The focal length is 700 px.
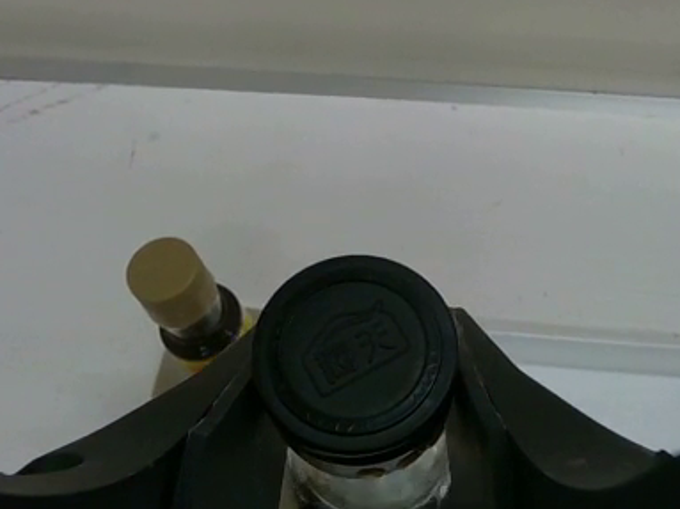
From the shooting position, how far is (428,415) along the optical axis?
4.16 inches

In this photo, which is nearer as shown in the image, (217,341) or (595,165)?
(217,341)

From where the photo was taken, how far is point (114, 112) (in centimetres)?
52.4

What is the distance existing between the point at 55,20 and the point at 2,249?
0.19 meters

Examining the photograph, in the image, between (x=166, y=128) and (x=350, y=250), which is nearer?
(x=350, y=250)

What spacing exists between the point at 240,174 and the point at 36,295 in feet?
0.49

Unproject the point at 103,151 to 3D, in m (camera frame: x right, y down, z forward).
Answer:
(-0.167, -0.073, 0.506)

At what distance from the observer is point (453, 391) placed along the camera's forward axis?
10.9 cm

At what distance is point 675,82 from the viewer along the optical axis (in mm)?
470

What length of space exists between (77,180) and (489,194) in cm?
28.3

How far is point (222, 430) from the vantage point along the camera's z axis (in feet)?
0.30

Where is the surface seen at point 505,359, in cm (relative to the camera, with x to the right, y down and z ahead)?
(2.6, 1.7, 11.0)

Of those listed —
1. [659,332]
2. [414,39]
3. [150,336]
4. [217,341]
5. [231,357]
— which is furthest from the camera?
[414,39]

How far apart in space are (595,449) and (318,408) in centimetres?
4.5

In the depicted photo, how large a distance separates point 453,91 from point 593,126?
10.1 centimetres

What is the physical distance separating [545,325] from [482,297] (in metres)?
0.04

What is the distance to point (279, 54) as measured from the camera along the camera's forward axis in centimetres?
52.8

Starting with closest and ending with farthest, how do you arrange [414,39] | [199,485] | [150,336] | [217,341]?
[199,485] < [217,341] < [150,336] < [414,39]

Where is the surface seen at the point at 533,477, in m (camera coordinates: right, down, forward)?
(0.017, 0.020, 0.062)

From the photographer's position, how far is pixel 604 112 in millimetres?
467

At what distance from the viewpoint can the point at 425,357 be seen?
0.358 feet

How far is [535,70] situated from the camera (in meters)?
0.49
